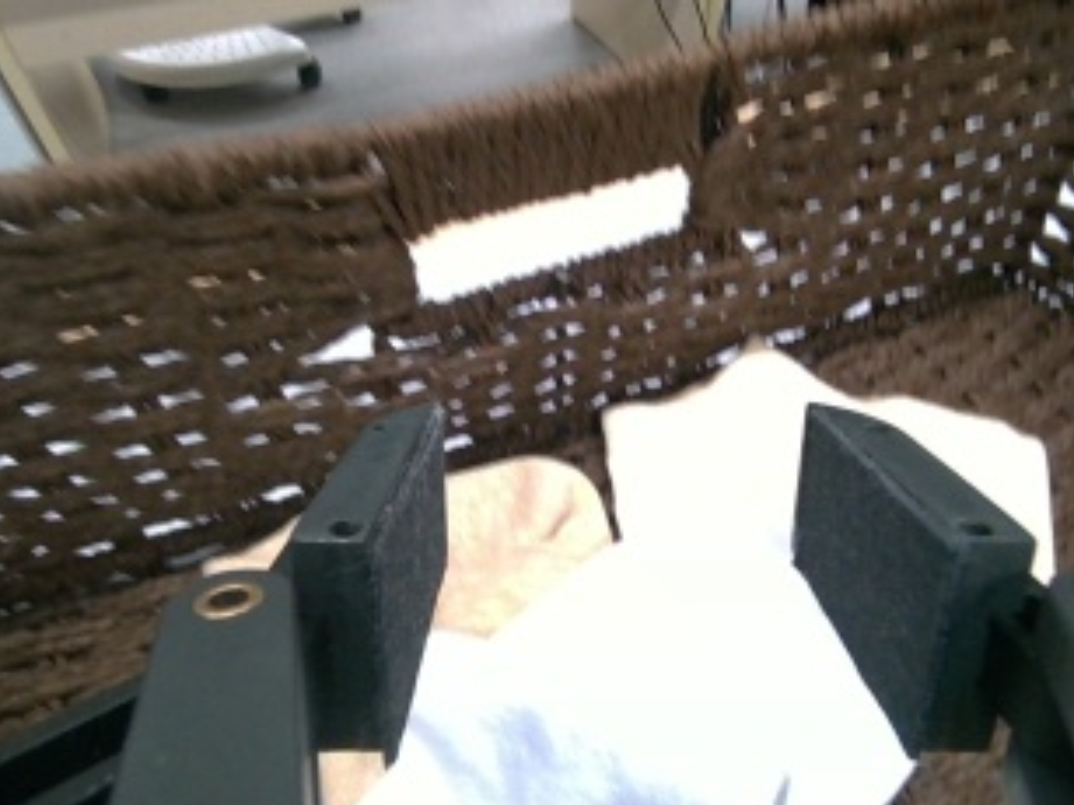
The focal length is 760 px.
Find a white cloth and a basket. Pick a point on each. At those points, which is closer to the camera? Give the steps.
White cloth: at (659, 712), depth ≈ 13.9 cm
Basket: at (981, 222), depth ≈ 25.3 cm
Compare the depths: 13.9 < 25.3
Answer: white cloth
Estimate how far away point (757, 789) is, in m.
0.119
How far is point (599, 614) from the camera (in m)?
0.178
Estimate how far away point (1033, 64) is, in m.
0.217
